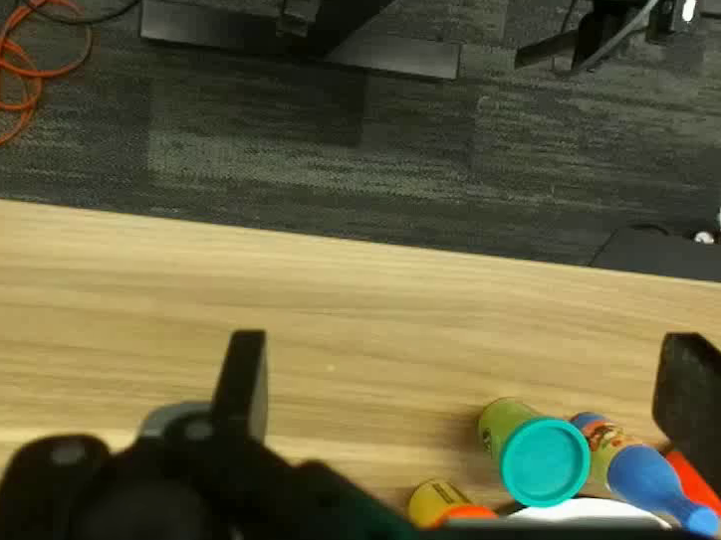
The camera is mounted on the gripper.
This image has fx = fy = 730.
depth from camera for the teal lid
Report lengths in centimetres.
39.7 centimetres or so.
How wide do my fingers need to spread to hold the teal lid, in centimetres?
Approximately 5.0 centimetres.
